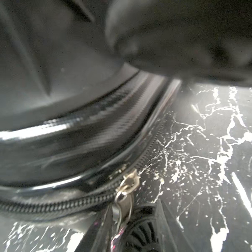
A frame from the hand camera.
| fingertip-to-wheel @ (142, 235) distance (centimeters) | 3.3 |
